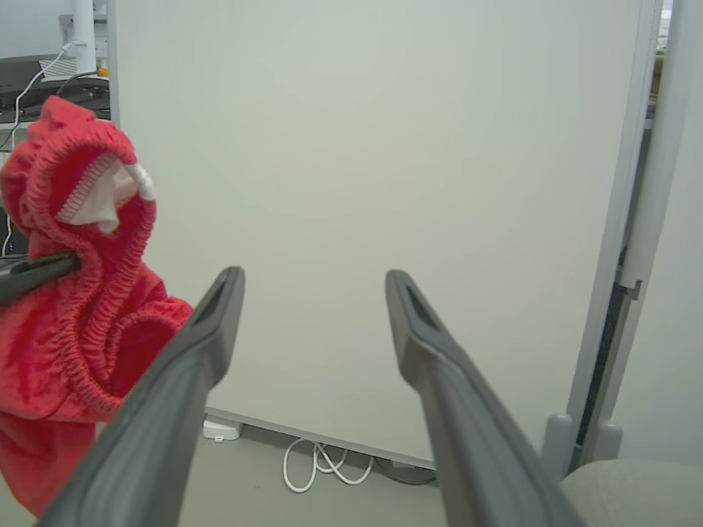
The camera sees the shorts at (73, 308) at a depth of fifteen centimetres.
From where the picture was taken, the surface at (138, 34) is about seventy centimetres away.
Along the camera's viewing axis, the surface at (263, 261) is seventy-five centimetres out.
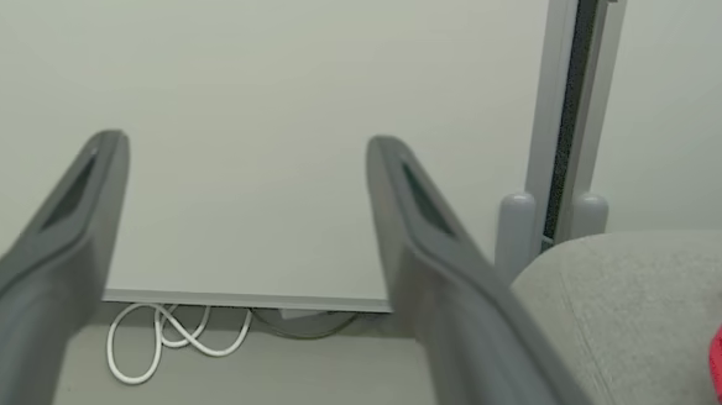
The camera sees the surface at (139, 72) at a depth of sixty-seven centimetres.
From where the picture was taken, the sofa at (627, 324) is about forty-one centimetres away.
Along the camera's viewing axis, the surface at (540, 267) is fifty-one centimetres out.
